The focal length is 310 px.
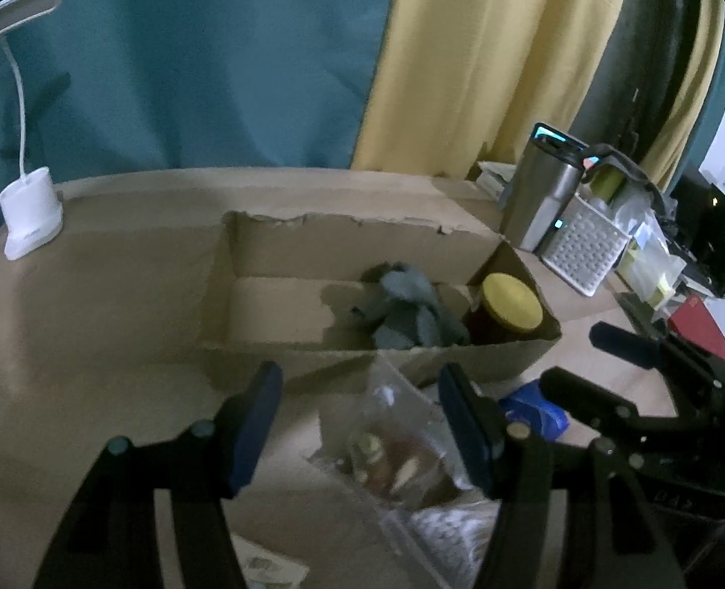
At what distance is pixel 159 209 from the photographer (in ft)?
1.054

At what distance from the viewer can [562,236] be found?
0.361m

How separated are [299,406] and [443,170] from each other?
0.499m

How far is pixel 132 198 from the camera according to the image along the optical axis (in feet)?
1.071

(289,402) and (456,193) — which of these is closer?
(289,402)

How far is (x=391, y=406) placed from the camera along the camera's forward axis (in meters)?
0.153

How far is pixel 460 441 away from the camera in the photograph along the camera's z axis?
88 millimetres

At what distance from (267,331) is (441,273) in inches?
6.77

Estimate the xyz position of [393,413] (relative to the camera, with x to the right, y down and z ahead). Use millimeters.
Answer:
(16, 61, 151)

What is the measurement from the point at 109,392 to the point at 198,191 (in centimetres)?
29.3

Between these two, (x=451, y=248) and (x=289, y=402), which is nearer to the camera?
(x=289, y=402)

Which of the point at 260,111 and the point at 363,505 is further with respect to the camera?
the point at 260,111

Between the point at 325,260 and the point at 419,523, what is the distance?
0.213m

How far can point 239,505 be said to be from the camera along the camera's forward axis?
145 millimetres

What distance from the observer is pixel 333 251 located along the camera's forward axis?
261 mm

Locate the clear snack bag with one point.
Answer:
(395,460)

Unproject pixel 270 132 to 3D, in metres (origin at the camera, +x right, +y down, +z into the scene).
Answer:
(-0.136, -0.239, 0.403)

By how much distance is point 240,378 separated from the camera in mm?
175
